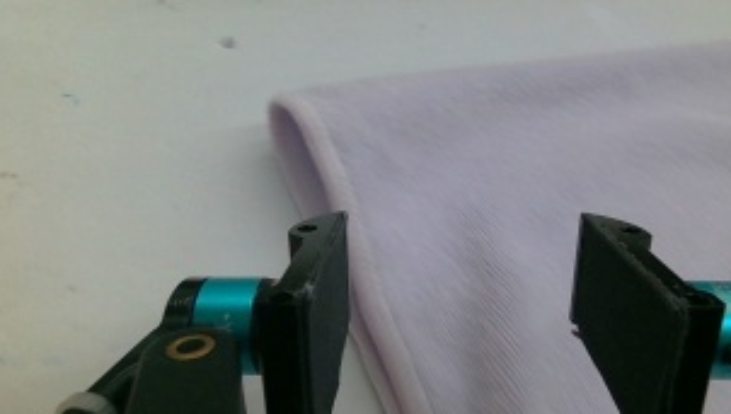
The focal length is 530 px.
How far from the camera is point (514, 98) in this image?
200 mm

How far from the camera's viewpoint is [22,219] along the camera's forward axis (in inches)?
5.92

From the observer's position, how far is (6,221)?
149mm

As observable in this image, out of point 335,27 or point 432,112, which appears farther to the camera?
point 335,27

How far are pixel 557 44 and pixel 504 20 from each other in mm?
28

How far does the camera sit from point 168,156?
17.1 centimetres

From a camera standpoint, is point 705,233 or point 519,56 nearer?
point 705,233

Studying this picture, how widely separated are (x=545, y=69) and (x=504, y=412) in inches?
5.50

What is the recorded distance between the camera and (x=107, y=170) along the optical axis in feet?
0.539

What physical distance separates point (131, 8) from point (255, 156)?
9.1cm

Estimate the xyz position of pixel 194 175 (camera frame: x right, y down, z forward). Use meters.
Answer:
(-0.052, -0.010, 0.167)

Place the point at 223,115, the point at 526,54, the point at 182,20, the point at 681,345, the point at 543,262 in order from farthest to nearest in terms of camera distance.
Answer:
the point at 526,54, the point at 182,20, the point at 223,115, the point at 543,262, the point at 681,345

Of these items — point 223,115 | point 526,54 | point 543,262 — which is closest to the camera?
point 543,262

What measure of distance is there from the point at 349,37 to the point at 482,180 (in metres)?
0.088

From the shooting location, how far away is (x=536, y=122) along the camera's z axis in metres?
0.200

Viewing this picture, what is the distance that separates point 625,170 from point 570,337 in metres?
0.083

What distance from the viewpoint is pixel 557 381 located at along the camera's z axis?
0.139 meters

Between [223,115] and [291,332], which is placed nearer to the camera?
[291,332]

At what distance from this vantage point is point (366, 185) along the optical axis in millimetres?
168

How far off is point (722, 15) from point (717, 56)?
0.056 metres

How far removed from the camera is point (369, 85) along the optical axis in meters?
0.186

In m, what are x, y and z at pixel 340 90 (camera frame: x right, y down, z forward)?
(-0.008, -0.040, 0.183)

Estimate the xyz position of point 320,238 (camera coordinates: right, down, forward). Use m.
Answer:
(-0.007, 0.005, 0.091)
